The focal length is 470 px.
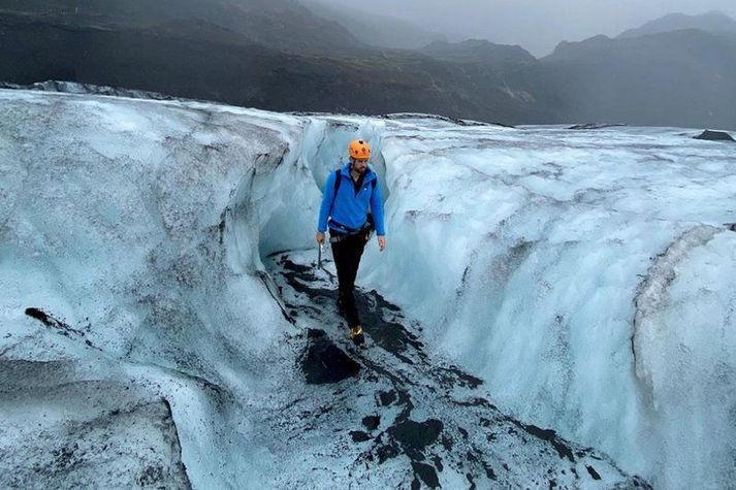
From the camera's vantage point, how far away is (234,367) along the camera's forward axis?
14.2ft

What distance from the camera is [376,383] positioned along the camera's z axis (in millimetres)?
4488

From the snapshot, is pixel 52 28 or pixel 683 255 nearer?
pixel 683 255

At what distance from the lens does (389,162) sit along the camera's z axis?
26.2 feet

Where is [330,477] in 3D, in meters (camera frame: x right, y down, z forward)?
(-0.28, 1.76, 3.53)

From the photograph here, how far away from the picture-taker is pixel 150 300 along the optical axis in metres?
4.10

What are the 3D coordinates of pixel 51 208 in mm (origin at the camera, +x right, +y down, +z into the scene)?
(-2765, -315, 4059)

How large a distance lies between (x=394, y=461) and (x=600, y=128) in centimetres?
1491

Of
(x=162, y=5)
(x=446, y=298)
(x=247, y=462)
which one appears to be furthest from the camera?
(x=162, y=5)

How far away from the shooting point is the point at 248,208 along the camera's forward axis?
5863 mm

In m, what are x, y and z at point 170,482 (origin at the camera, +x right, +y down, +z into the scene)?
(-1.16, 1.39, 2.73)

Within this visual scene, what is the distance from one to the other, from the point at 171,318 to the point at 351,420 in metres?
1.84

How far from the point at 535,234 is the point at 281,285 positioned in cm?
324

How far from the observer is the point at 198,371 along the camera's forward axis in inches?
158

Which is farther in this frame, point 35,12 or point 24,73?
point 35,12

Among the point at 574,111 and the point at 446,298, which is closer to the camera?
the point at 446,298

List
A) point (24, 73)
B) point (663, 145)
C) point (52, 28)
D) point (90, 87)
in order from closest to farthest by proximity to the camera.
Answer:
point (663, 145)
point (90, 87)
point (24, 73)
point (52, 28)

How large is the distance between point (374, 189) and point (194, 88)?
96.6 feet

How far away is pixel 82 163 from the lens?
4.43m

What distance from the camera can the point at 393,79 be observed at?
40656 millimetres

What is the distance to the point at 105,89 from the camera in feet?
66.3

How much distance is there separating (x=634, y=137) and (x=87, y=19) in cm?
4268

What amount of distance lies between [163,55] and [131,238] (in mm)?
33116
